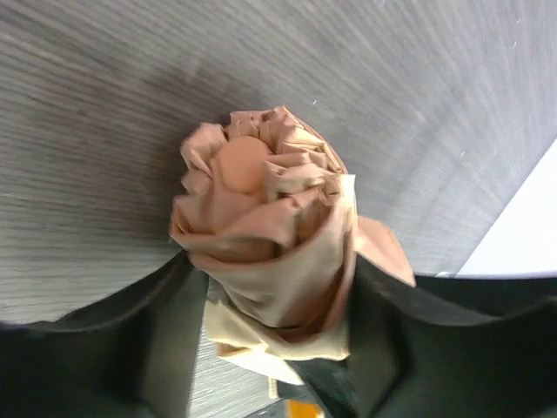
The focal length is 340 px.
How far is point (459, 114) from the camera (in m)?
0.26
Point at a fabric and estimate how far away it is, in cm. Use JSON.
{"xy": [265, 221], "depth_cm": 9.6}
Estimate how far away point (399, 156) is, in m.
0.23
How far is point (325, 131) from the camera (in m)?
0.17
